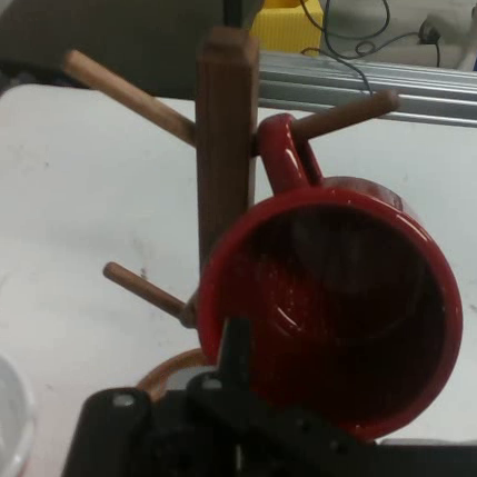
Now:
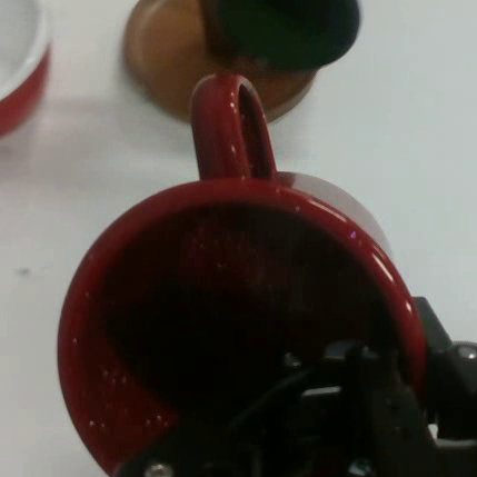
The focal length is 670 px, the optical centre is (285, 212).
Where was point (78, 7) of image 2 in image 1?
[70, 381]
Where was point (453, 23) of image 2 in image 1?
[472, 430]
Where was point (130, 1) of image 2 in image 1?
[127, 377]
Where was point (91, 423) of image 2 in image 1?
moved
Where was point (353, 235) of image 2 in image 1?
moved
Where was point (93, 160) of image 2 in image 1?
out of view
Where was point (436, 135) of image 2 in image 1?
out of view
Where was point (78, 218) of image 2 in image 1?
out of view
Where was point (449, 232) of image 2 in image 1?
out of view
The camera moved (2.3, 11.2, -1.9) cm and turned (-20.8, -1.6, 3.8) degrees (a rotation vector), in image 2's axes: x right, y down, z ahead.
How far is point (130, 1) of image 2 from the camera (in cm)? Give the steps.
Same point in image 1: (127, 377)
Lens distortion: small
Without the rotation = (127, 377) rotated by (20.8, 1.6, -3.8) degrees = (153, 139)
Parallax in y = 139 - 1 = 138 px
Pixels from centre = 139 - 212 = -73 px
Depth = (focal length · move down - pixels from centre · move ahead) / parallax = (670 · 11.2 - (-73) · (-1.9)) / 138 = (7504 - 138.7) / 138 = 7365.3 / 138 = 53.4 cm
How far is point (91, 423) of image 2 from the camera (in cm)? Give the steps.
Same point in image 1: it moved, so can't triangulate
Estimated depth ≈ 17.1 cm
